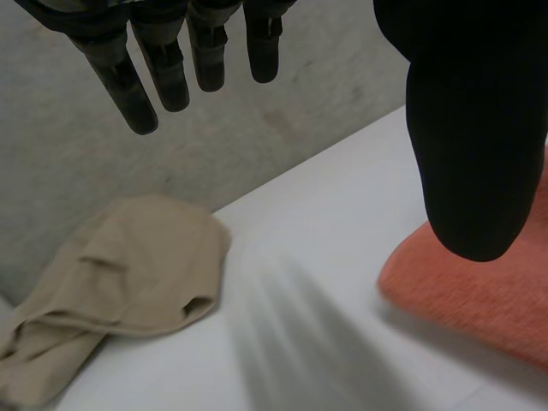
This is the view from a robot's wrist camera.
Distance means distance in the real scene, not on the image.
Input: Checking: how far is the spot at pixel column 142, row 202 from the spot at pixel column 470, row 362?
Output: About 42.5 centimetres.
Input: distance from camera to the spot at pixel column 348, row 348?
Output: About 24.1 centimetres.
Input: Range to the spot at pixel column 54, row 271?
Output: About 49.5 centimetres.
Input: depth of the spot at pixel column 50, row 275
Output: About 49.2 centimetres.
Input: What's the distance to the spot at pixel column 49, row 300 from the camera position?
Output: About 36.7 centimetres.
Input: whats closer to the camera the spot at pixel column 470, row 362 or the spot at pixel column 282, row 205
Output: The spot at pixel column 470, row 362.
Input: Depth estimate for the spot at pixel column 142, row 202, please.
Output: About 47.7 centimetres.
